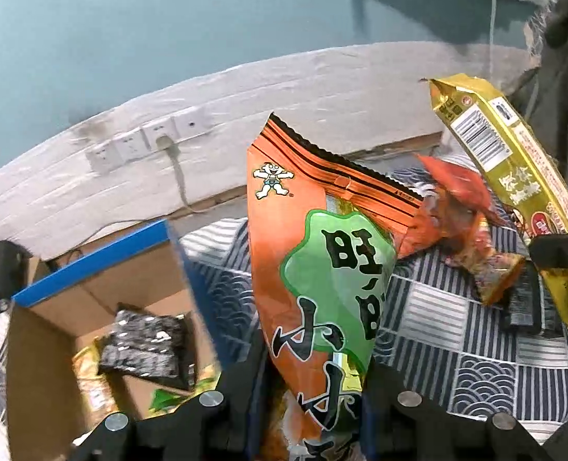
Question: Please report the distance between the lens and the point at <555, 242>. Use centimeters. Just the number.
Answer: 12

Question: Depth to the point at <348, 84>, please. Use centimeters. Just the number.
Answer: 84

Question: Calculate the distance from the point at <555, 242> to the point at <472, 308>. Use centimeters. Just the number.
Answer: 24

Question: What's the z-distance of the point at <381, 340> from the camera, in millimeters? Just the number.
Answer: 307

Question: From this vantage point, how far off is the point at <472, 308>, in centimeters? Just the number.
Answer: 32

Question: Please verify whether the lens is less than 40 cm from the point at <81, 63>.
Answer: no

